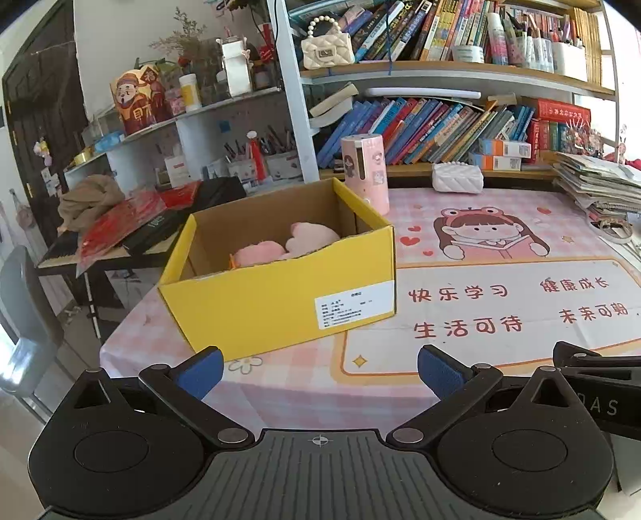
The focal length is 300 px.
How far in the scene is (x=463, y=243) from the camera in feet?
1.511

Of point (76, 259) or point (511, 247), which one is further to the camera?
point (76, 259)

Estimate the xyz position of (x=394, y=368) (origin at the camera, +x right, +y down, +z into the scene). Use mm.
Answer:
(73, 92, 285)

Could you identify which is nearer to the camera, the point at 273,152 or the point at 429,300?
the point at 429,300

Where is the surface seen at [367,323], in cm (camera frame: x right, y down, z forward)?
(5.3, 5.4, 34.1)

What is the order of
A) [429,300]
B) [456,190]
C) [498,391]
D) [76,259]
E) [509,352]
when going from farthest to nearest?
[76,259] → [456,190] → [429,300] → [509,352] → [498,391]

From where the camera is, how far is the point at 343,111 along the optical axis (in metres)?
0.686

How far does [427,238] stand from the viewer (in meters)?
0.491

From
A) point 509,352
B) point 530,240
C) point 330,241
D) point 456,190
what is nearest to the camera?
point 509,352

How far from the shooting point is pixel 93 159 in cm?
90.6

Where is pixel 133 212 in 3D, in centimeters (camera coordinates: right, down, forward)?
(-59.6, -20.3, 79.2)

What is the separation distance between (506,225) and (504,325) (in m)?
0.282

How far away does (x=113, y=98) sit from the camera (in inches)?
27.83

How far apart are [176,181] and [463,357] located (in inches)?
40.54

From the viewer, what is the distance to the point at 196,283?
26.4 centimetres

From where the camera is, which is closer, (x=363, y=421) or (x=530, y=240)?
(x=363, y=421)

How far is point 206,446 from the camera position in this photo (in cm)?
5.8

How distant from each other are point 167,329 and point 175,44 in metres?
0.894

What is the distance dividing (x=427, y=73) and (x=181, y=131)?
0.761 m

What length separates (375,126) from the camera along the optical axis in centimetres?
72.7

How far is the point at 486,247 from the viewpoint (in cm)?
43.8

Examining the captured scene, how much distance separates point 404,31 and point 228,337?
800 mm
